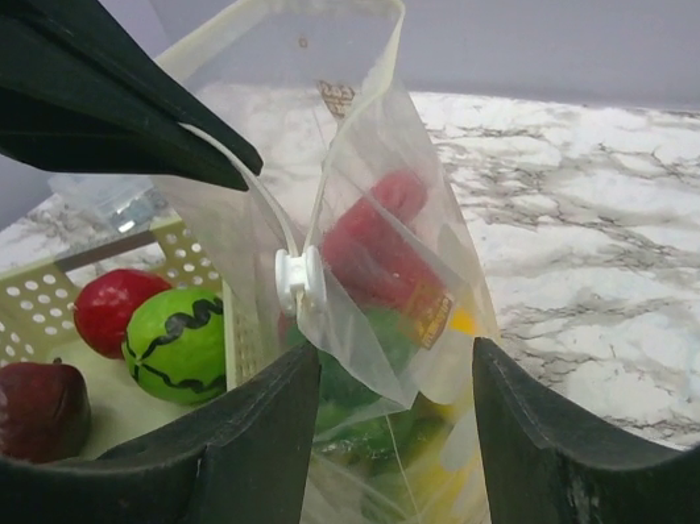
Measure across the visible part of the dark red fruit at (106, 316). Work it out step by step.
Real span ≈ 6.4 cm
Edge pixels: (88, 344), (138, 271)
Apparent span = √((138 - 88)² + (344 - 271)²) = 88 px
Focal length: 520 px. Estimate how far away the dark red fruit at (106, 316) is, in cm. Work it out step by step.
Depth = focal length × real span / apparent span = 520 × 6.4 / 88 = 37.8 cm
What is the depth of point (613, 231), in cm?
44.2
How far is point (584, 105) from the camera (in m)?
0.594
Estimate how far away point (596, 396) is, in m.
0.337
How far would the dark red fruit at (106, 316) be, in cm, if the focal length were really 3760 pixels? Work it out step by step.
Depth = focal length × real span / apparent span = 3760 × 6.4 / 88 = 273.5 cm
